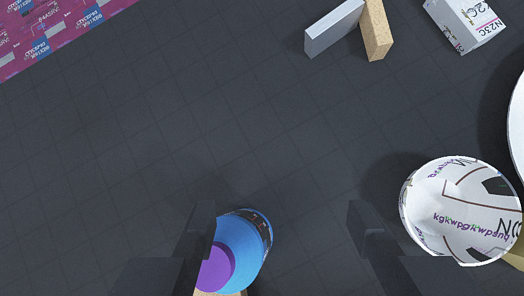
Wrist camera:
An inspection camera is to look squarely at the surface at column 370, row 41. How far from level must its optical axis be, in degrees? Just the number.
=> 0
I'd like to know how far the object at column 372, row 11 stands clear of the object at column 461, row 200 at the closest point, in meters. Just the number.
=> 0.123
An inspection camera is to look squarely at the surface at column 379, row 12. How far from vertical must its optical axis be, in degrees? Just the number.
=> 0
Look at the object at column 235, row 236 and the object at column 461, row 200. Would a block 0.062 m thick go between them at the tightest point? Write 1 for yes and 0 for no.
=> 1
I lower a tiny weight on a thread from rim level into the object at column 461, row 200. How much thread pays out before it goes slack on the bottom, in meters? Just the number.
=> 0.042
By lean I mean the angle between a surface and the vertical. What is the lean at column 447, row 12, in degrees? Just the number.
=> 0
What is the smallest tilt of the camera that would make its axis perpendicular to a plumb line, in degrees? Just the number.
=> 78
